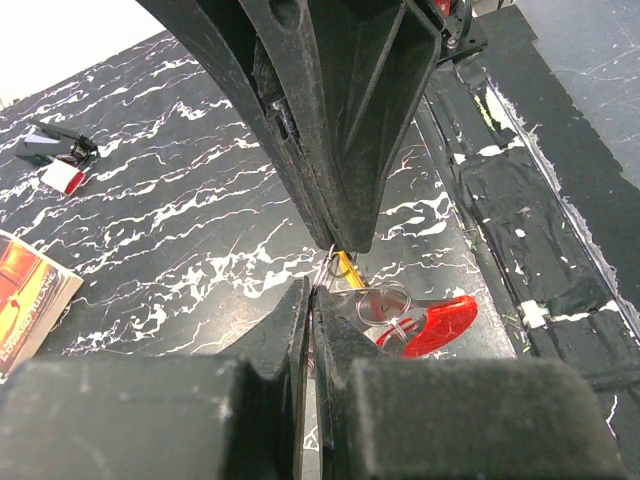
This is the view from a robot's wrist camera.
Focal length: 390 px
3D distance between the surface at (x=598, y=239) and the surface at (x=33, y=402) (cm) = 37.0
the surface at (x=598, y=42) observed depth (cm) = 38.4
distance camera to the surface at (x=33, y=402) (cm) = 3.1
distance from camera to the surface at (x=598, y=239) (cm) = 30.6
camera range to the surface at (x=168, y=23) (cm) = 11.3
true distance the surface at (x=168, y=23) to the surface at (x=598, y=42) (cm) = 44.5
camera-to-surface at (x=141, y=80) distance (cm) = 62.5
